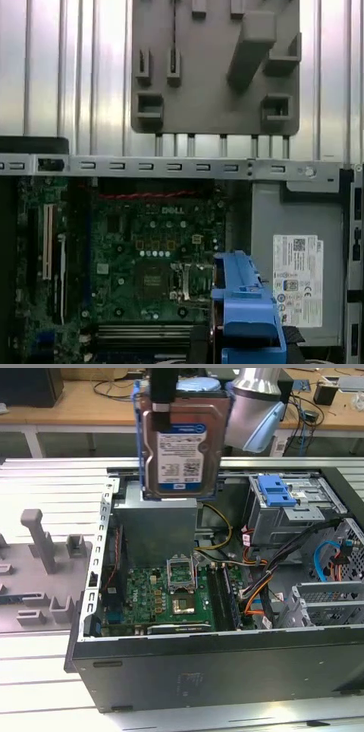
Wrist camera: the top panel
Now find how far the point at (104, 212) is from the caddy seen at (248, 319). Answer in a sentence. Between the caddy seen at (248, 319) and the point at (104, 212), the distance is 34.5 centimetres.
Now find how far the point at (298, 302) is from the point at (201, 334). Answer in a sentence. Measured point to point, the point at (201, 334) and the point at (298, 302) are 18.5 centimetres apart.
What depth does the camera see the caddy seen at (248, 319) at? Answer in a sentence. From the viewpoint of this photo, the caddy seen at (248, 319) is 12.8 centimetres away.
